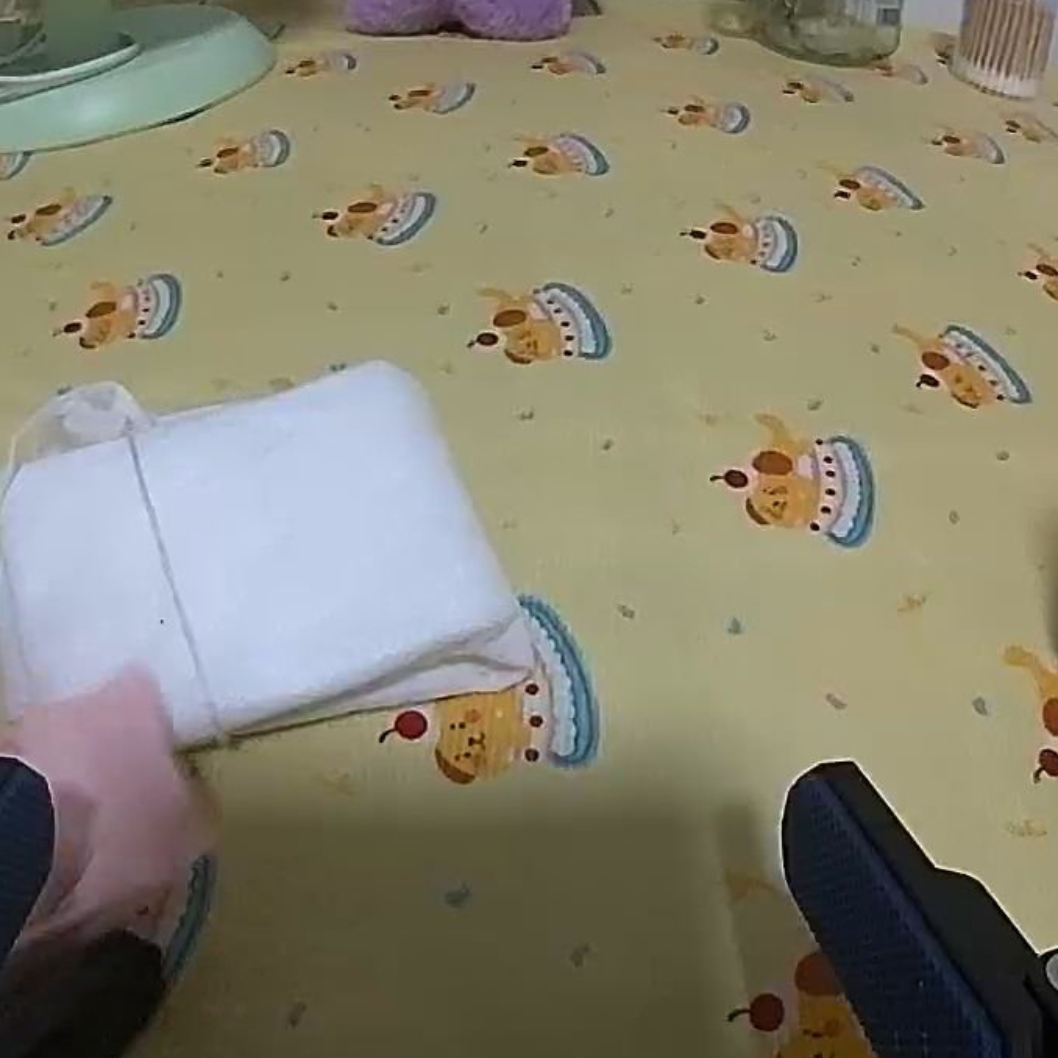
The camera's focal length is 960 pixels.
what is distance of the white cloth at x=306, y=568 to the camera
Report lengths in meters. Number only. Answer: 0.158
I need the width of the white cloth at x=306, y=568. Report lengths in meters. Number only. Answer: 0.085
